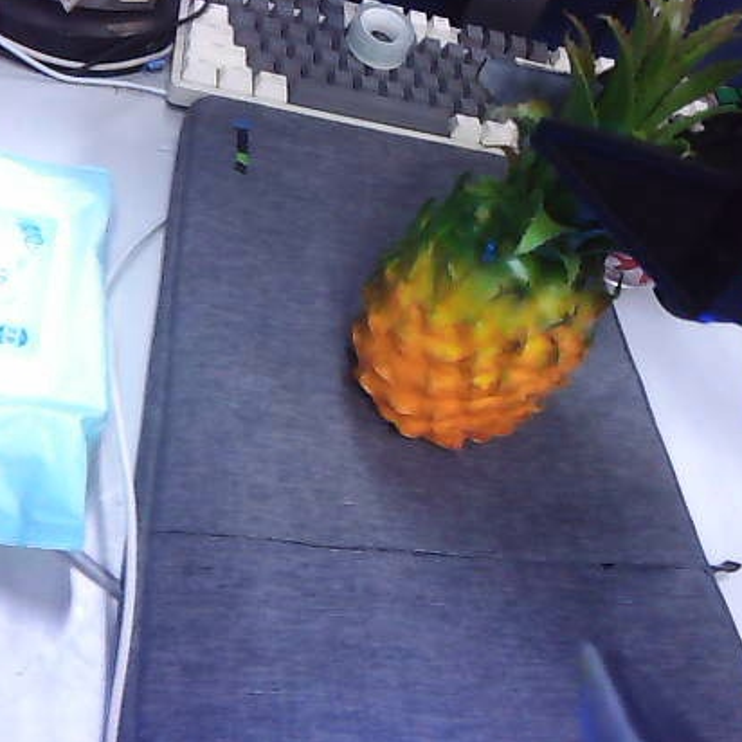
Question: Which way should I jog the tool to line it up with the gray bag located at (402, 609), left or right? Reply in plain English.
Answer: The gray bag located at (402, 609) lies to the gripper's right.

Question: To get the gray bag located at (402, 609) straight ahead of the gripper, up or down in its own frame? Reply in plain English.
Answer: In the tool frame, the vertical direction toward the gray bag located at (402, 609) is down.

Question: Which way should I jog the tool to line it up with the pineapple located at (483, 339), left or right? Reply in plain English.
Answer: The pineapple located at (483, 339) lies to the gripper's right.

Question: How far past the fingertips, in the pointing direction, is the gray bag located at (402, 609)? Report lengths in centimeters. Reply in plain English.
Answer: Measured along the approach axis, the fingertips are short of the gray bag located at (402, 609) by 17.1 centimeters.

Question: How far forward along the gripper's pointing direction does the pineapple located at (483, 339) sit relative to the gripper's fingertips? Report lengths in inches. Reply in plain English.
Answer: In the gripper's forward direction, the gap from the tips to the pineapple located at (483, 339) measures 9.2 inches.

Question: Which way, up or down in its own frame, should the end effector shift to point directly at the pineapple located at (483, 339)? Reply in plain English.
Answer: For pointing at the pineapple located at (483, 339), the required vertical shift in the tool frame is down.

